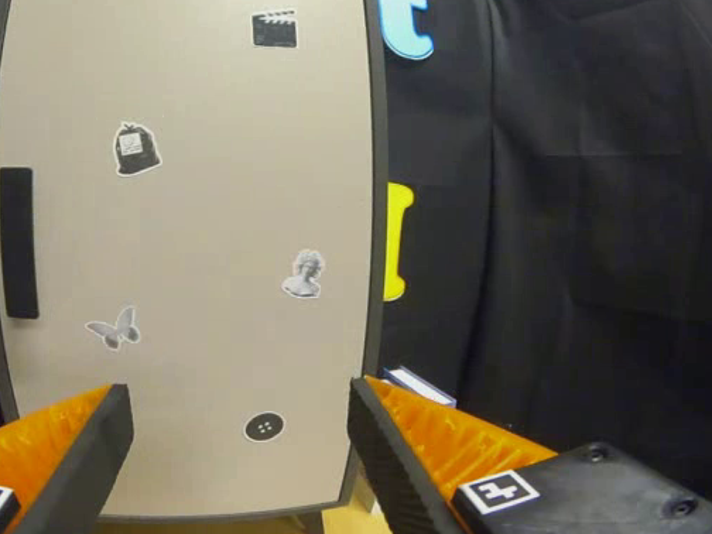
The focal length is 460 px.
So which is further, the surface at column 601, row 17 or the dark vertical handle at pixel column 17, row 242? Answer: surface at column 601, row 17
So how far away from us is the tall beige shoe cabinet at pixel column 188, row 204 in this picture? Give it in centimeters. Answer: 36.5
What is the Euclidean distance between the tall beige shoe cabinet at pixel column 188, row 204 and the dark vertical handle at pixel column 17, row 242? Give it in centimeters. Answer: 15.1
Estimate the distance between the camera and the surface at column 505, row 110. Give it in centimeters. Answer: 110.1
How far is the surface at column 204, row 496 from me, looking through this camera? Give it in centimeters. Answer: 44.0
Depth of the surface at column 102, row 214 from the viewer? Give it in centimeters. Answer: 33.8
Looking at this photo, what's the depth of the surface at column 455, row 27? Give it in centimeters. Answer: 101.5
